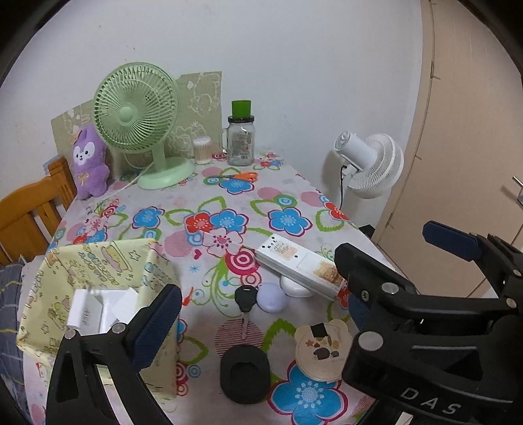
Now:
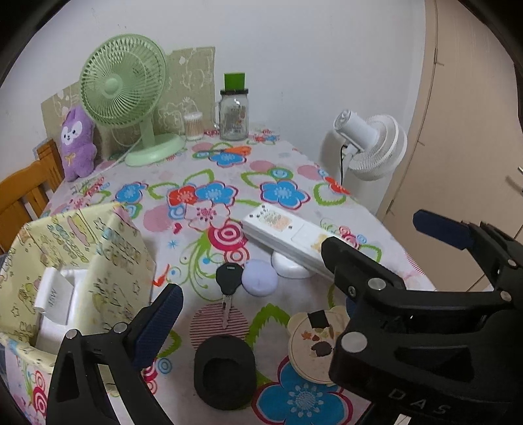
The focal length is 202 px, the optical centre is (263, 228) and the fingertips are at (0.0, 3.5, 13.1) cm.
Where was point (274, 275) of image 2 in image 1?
[283, 296]
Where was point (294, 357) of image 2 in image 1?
[300, 360]
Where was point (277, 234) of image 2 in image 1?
[285, 262]
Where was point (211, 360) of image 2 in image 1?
[235, 364]
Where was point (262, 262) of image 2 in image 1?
[273, 285]
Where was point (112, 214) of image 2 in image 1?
[150, 249]
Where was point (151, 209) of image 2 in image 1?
[170, 235]
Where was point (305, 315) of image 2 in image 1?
[308, 327]
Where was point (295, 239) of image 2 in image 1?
[300, 266]
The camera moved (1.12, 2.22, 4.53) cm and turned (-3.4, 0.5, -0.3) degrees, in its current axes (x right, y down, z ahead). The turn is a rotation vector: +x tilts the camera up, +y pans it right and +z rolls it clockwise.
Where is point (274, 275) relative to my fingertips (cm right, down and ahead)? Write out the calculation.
Same point in image 1: (283, 296)
Lens distortion: small
With the camera's turn undone = (283, 296) rotated by (3.4, -0.5, 0.3) degrees = (281, 283)
Parallax in y = 283 - 275 = 8 px, too small to triangulate
Depth: about 21.1 cm
Right of the camera = (x - centre x) * depth / focal length = (274 - 263) * 21.1 / 202 = 1.1 cm
Down from the camera = (y - centre y) * depth / focal length = (275 - 228) * 21.1 / 202 = 4.9 cm
From the fingertips = (right, down, depth) - fingertips = (1.1, 4.9, 21.1) - (0.0, 3.5, 13.1) = (1.1, 1.4, 8.0) cm
Would the fingertips close on that exact spot? no
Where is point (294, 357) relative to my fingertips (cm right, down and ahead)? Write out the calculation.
Same point in image 1: (300, 360)
Lens distortion: too large to triangulate
Depth: about 14.7 cm
Right of the camera: about 2.7 cm
Down from the camera: about 11.1 cm
From the fingertips = (right, down, depth) - fingertips = (2.7, 11.1, 14.7) - (0.0, 3.5, 13.1) = (2.7, 7.6, 1.6) cm
Would the fingertips close on that exact spot? no
